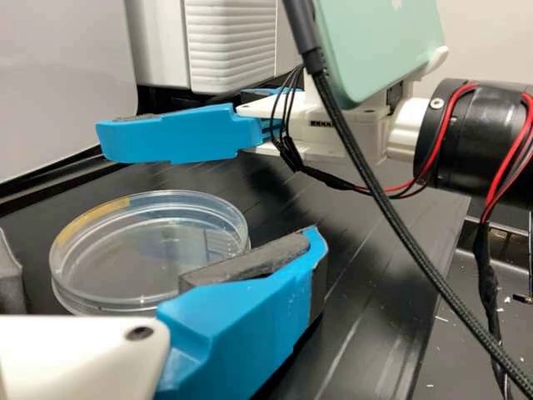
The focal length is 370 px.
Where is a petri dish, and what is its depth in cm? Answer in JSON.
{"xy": [126, 258], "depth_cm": 18.3}
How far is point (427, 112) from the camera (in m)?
0.172
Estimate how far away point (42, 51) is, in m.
0.265
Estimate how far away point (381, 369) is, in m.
0.142
